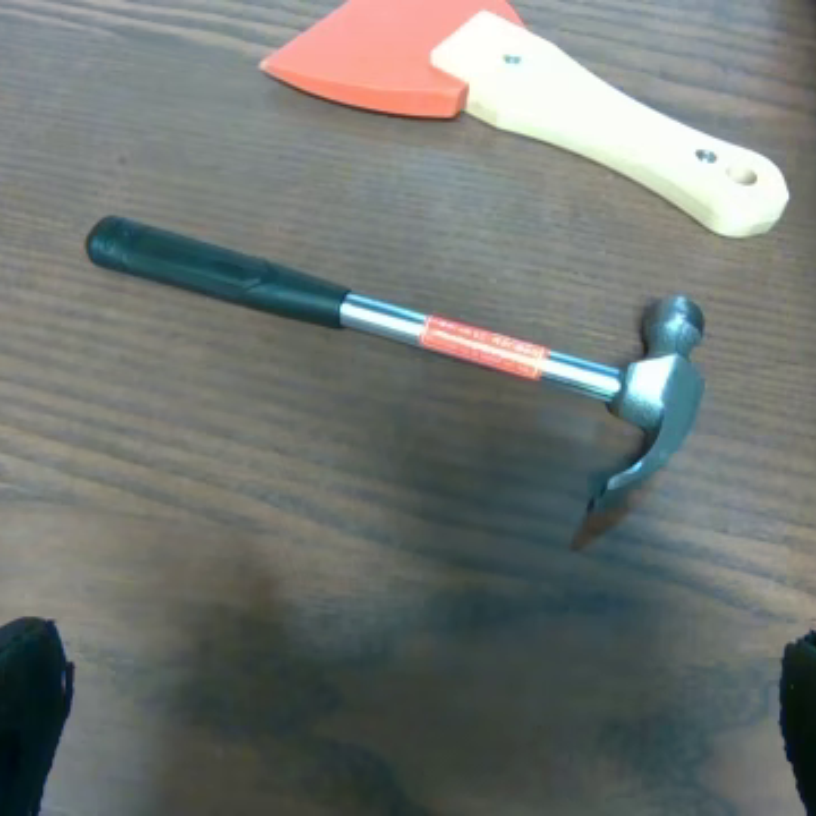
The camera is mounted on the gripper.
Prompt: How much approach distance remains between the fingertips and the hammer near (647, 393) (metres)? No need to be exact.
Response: 0.11 metres.

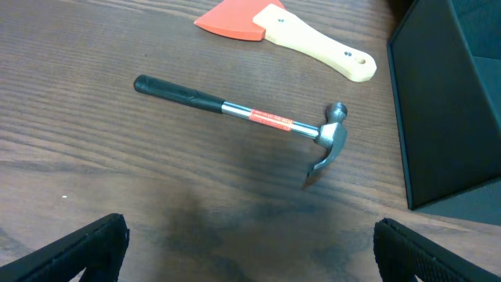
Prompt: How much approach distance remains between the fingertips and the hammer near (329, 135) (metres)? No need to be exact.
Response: 0.11 metres.

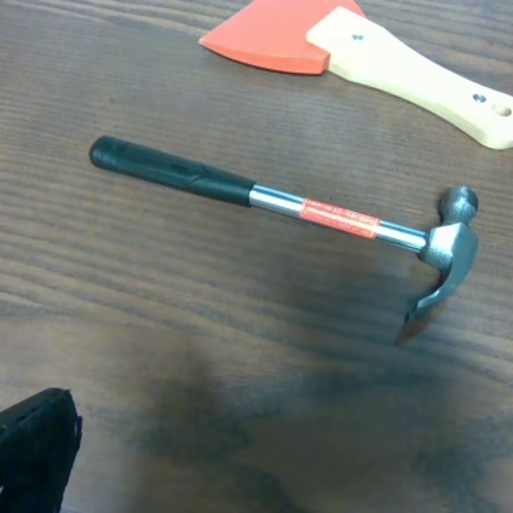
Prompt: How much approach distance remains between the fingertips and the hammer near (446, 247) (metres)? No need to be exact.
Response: 0.11 metres.

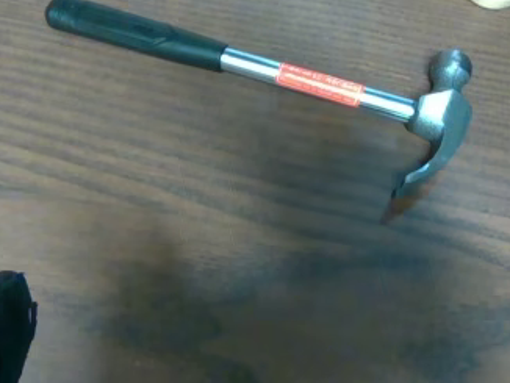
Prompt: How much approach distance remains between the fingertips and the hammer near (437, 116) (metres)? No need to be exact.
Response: 0.11 metres.

